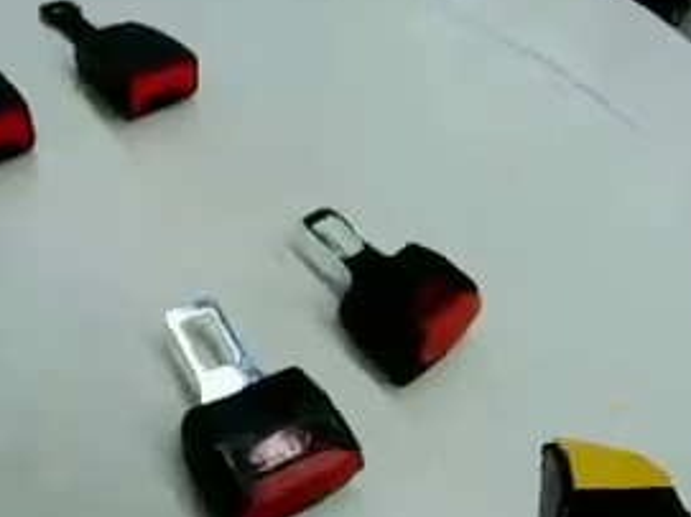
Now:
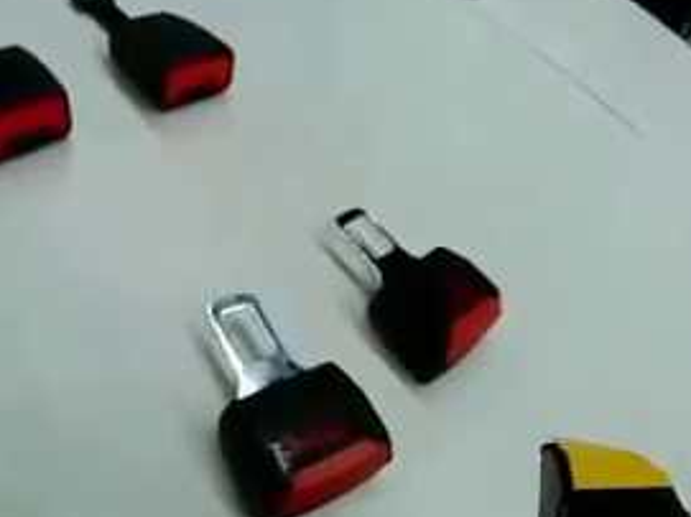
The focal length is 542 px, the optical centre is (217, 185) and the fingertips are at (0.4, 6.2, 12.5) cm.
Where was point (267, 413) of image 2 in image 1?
[229, 421]
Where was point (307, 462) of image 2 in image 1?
[270, 471]
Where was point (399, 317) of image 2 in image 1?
[370, 317]
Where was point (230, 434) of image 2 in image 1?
[193, 443]
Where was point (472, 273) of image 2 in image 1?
[447, 268]
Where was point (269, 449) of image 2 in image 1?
[230, 459]
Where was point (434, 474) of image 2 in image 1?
[413, 479]
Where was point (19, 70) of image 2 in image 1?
out of view
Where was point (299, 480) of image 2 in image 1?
[262, 490]
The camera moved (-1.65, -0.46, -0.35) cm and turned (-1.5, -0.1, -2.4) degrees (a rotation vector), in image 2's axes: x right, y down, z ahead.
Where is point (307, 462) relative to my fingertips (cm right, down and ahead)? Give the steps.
In image 1: (270, 471)
Lens distortion: too large to triangulate
Estimated depth: about 16.3 cm
Right of the camera: about 3.0 cm
Down from the camera: about 9.3 cm
From the fingertips = (right, down, depth) - fingertips = (3.0, 9.3, 16.3) - (0.4, 6.2, 12.5) = (2.6, 3.1, 3.8) cm
Between the fingers? no
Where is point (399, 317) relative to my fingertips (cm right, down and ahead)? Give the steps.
In image 1: (370, 317)
Lens distortion: too large to triangulate
Estimated depth: about 21.9 cm
Right of the camera: about 7.8 cm
Down from the camera: about 5.7 cm
From the fingertips = (right, down, depth) - fingertips = (7.8, 5.7, 21.9) - (0.4, 6.2, 12.5) = (7.4, -0.5, 9.4) cm
Between the fingers? no
